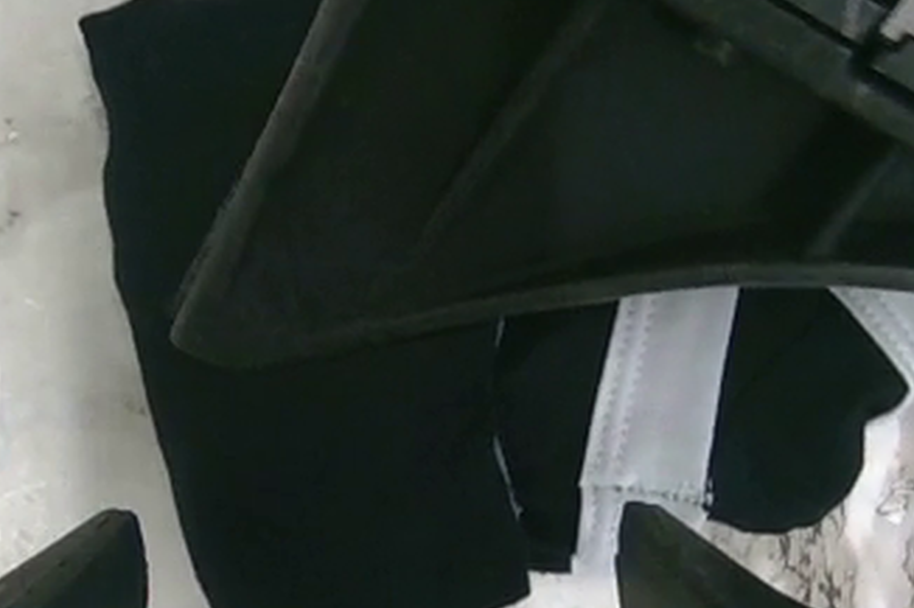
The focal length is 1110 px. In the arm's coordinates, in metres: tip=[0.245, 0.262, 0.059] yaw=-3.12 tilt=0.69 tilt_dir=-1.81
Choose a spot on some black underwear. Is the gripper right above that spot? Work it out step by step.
Black underwear: at (335, 463)
Going straight down, the gripper lands at: (347, 470)
Error right in the image: about -0.002 m
Error up in the image: about 0.001 m
Image right, in the arm's axes = (cos(yaw), sin(yaw)) = (cos(-3.12), sin(-3.12)) = (-1.000, -0.022)
Image up, in the arm's axes = (-sin(yaw), cos(yaw)) = (0.022, -1.000)
Move = error right * image right + error up * image up = -0.002 * (-1.000, -0.022) + 0.001 * (0.022, -1.000) = (0.002, -0.001) m
Goal = tip + move = (0.245, 0.262) + (0.002, -0.001) = (0.247, 0.261) m
Distance to move = sqrt(0.002^2 + (-0.001)^2) = 0.002 m
Lined up (within 0.02 m)? 0.002 < 0.02, so yes
